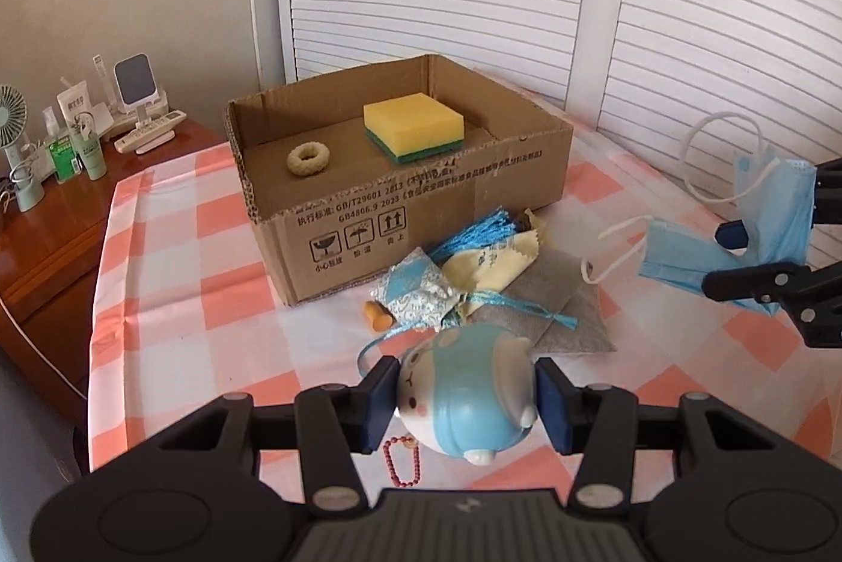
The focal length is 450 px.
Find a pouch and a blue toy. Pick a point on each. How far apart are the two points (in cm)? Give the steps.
Pouch: pixel (413, 292), depth ≈ 27.3 cm
Blue toy: pixel (464, 398), depth ≈ 12.3 cm
Gap in the image plane ≈ 3.8 cm
Depth gap = 27.3 - 12.3 = 15.0 cm
Distance = √(gap in the image plane² + depth gap²) = √(3.8² + 15.0²) = 15.5 cm
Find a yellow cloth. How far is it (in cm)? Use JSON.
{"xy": [491, 262], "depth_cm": 27.9}
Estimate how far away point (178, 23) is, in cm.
71.3
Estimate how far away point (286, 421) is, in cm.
9.0
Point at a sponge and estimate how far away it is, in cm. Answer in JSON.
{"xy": [413, 127], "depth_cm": 38.9}
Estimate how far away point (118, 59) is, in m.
0.64
